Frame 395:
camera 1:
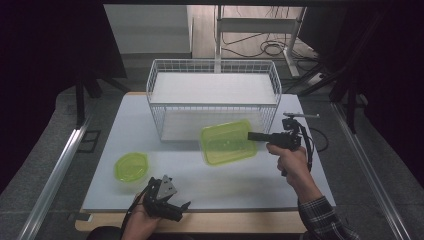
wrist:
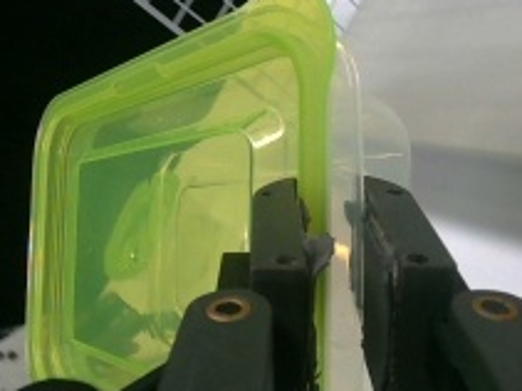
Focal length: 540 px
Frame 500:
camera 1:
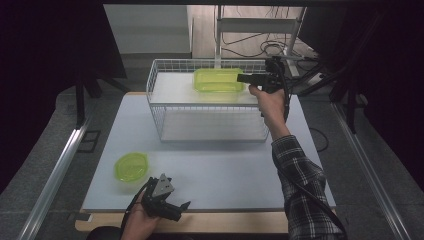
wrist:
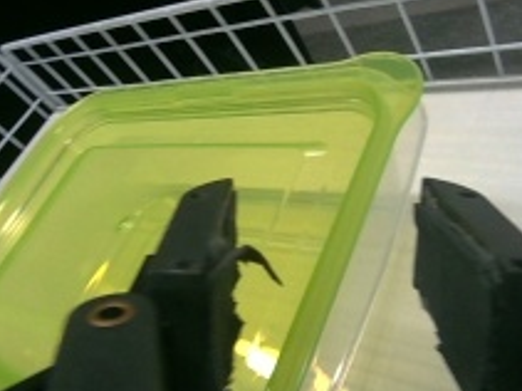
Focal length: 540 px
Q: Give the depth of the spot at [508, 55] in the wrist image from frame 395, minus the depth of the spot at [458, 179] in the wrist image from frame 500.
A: 0.141 meters.
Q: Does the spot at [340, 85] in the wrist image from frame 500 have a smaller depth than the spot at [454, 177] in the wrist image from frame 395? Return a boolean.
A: True
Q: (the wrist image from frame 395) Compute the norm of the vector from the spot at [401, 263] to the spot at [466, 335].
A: 0.014 meters.
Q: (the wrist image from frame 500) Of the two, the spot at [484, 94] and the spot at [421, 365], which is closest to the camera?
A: The spot at [421, 365].
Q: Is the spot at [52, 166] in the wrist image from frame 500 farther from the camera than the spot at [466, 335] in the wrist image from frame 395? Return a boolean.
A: True
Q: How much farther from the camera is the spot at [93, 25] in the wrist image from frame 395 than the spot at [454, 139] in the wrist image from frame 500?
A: 0.968 meters.
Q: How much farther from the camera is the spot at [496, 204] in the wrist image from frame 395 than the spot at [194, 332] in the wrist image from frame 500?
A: 0.202 meters.
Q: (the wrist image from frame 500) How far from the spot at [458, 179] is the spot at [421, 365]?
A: 0.059 meters.
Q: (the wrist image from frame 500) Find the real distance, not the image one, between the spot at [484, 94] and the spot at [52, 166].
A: 0.159 meters.
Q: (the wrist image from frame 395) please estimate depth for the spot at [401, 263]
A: 0.077 meters.
